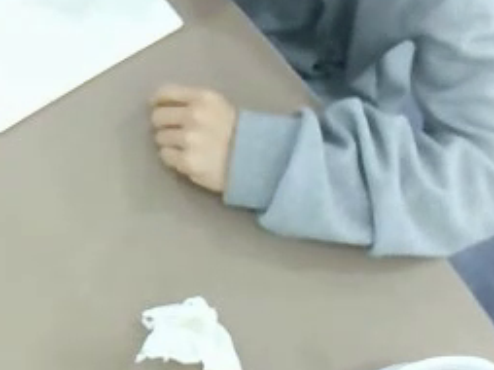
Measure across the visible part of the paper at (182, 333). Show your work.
True size ≈ 7.9 cm
Endpoints: (142, 322), (234, 347)
Apparent size = √((234 - 142)² + (347 - 322)²) = 95 px
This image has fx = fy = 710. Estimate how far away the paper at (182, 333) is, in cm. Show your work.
Depth = focal length · true size / apparent size = 710 · 7.9 / 95 = 59.0 cm
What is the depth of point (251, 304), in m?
0.602
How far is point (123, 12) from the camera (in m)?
0.656
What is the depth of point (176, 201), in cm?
61.9
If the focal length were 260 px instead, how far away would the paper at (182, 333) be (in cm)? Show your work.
Depth = focal length · true size / apparent size = 260 · 7.9 / 95 = 21.6 cm
